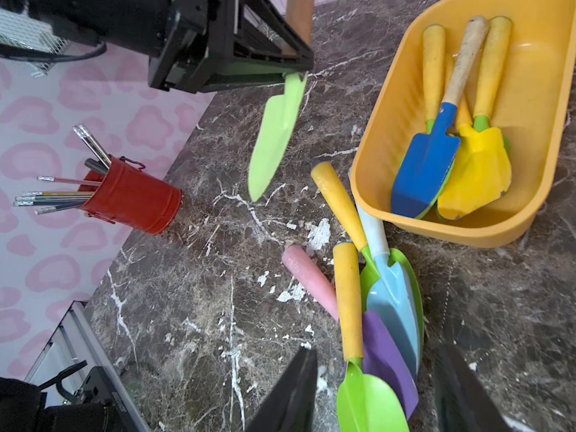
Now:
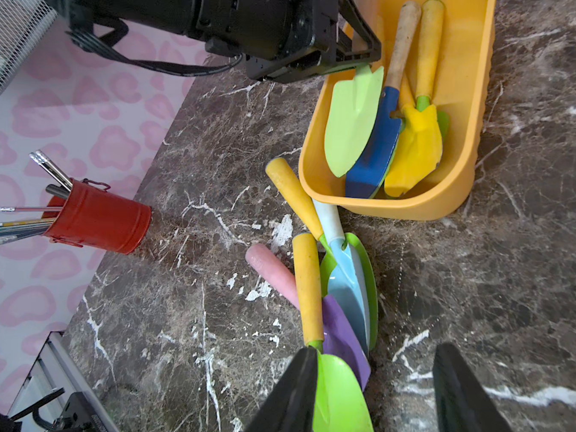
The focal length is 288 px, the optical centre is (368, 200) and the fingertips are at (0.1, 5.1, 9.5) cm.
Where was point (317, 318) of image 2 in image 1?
[358, 333]
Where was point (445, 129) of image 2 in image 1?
[510, 156]
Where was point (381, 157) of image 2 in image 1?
[434, 175]
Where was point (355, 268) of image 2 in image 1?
[403, 289]
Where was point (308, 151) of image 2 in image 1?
[361, 159]
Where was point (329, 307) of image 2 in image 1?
[371, 324]
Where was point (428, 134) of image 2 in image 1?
[486, 157]
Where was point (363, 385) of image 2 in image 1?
[408, 412]
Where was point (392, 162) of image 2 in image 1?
[446, 182]
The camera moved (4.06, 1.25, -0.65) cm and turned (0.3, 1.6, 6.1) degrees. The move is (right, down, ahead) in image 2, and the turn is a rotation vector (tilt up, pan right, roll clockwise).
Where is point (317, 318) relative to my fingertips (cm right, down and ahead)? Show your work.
In image 1: (358, 333)
Lens distortion: small
Without the rotation = (358, 333) rotated by (-0.3, -1.6, -6.1) degrees = (364, 336)
Parallax in x = 364 - 317 = 47 px
Pixels from centre = 364 - 368 = -4 px
Depth = (focal length × move right - pixels from centre × move ahead) / parallax = (288 × 4.06 - (-4) × (-0.65)) / 47 = (1169.28 - 2.6) / 47 = 1166.68 / 47 = 24.8 cm
Right of the camera ≈ -4.5 cm
Down from the camera ≈ 9.5 cm
Offset = (right, down, depth) - fingertips = (-4.5, 9.5, 24.8) - (0.1, 5.1, 9.5) = (-4.6, 4.4, 15.3) cm
Would closing now pinch that exact spot? no
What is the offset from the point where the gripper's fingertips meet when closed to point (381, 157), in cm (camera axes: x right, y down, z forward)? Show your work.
In image 1: (434, 175)
Lens distortion: small
Without the rotation = (434, 175) rotated by (-0.3, -1.6, -6.1) degrees = (423, 170)
Parallax in x = 423 - 381 = 42 px
Pixels from centre = 423 - 368 = 55 px
Depth = (focal length × move right - pixels from centre × move ahead) / parallax = (288 × 4.06 - 55 × (-0.65)) / 42 = (1169.28 - (-35.75)) / 42 = 1205.03 / 42 = 28.7 cm
Right of the camera ≈ 1.2 cm
Down from the camera ≈ -4.0 cm
Offset = (right, down, depth) - fingertips = (1.2, -4.0, 28.7) - (0.1, 5.1, 9.5) = (1.1, -9.1, 19.2) cm
Would closing now pinch that exact spot? no
